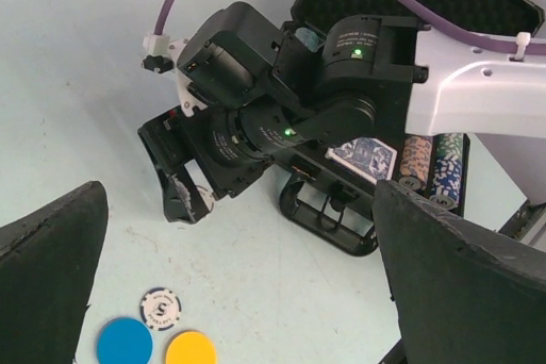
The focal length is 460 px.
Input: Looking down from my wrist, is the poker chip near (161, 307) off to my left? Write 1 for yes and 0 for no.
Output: 1
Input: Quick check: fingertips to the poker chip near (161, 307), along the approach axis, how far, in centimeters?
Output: approximately 7.4 cm
